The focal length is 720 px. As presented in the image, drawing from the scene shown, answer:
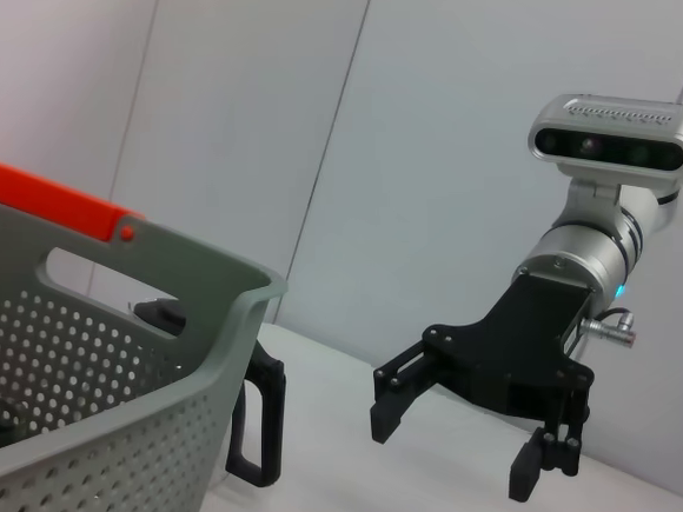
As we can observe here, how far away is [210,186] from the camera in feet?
2.430

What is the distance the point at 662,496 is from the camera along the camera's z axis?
79.2 cm

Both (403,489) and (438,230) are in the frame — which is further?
(438,230)

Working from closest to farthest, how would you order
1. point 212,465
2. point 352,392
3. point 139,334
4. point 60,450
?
point 60,450 < point 212,465 < point 139,334 < point 352,392

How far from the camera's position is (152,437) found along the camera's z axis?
29.6cm

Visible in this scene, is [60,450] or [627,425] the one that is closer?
[60,450]

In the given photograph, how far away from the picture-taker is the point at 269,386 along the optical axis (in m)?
0.495

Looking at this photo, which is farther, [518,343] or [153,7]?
[153,7]

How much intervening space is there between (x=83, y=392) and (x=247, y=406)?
24.6 centimetres

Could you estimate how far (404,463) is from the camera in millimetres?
670

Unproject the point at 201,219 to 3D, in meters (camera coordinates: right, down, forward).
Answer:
(-0.146, -0.038, 0.747)

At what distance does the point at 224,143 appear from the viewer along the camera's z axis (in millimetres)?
737

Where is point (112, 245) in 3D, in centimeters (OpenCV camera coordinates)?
(-14.1, -0.7, 44.0)

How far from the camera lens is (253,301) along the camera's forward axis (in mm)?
330

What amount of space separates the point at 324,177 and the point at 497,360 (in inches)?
22.98

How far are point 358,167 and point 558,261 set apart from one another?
498 mm

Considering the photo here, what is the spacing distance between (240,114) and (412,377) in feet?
1.369

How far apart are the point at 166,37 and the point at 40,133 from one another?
148 mm

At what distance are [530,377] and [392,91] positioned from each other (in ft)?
1.947

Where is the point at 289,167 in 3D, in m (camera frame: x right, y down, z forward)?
(-0.065, -0.109, 0.883)

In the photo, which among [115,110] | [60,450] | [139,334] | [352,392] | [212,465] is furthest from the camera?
[352,392]

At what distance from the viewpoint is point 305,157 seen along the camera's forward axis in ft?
2.995

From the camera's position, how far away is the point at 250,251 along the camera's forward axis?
863 mm
